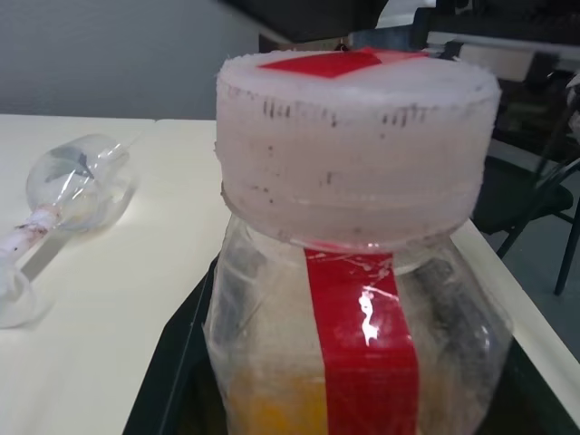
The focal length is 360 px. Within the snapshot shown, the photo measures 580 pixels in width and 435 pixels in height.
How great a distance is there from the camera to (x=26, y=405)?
18.2cm

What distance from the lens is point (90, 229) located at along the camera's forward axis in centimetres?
30.5

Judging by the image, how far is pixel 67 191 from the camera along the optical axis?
271 millimetres

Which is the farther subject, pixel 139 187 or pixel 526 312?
pixel 139 187

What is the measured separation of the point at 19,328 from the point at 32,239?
2.22 inches

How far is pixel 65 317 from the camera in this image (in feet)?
0.752

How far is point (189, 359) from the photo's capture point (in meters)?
0.062

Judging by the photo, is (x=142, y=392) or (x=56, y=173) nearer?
(x=142, y=392)

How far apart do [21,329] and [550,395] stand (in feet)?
0.882

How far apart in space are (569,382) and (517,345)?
19.7 cm

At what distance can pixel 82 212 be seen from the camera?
10.95 inches

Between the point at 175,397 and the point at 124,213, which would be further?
the point at 124,213

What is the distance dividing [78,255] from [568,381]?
347 millimetres

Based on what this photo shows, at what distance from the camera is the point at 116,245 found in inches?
11.49

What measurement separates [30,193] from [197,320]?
10.55 inches

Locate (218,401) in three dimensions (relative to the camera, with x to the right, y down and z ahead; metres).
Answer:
(-0.013, 0.032, 0.063)

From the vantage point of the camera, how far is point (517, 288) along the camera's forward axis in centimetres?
26.9

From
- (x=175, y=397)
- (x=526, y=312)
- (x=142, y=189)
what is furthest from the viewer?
(x=142, y=189)

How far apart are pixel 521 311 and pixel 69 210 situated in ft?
1.123

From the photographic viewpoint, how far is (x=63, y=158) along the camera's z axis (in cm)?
28.2

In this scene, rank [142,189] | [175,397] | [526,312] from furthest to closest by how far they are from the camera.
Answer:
[142,189], [526,312], [175,397]

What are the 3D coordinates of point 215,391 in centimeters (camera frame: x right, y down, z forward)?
(-1.3, 3.0, 6.3)

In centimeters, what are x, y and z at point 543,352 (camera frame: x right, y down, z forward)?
(16.2, 8.5, 22.2)
